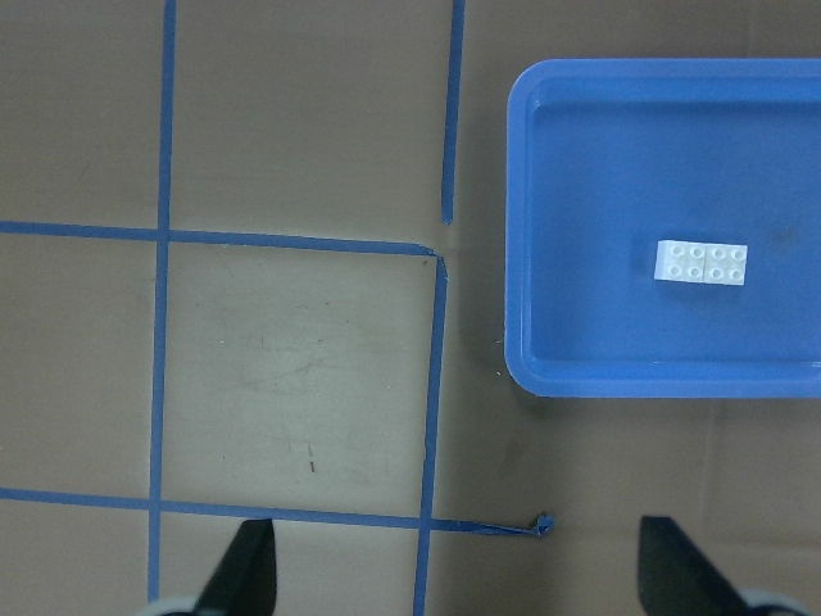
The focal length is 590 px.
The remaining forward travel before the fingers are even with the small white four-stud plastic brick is 0.33 meters.
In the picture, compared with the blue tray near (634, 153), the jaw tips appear lower.
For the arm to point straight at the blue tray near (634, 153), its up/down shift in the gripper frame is 0.15 meters up.
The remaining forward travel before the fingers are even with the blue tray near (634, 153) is 0.35 meters.
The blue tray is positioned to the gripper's right.
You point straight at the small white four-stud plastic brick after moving 0.20 meters right and 0.06 meters up.
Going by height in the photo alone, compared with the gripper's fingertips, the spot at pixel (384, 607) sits lower.
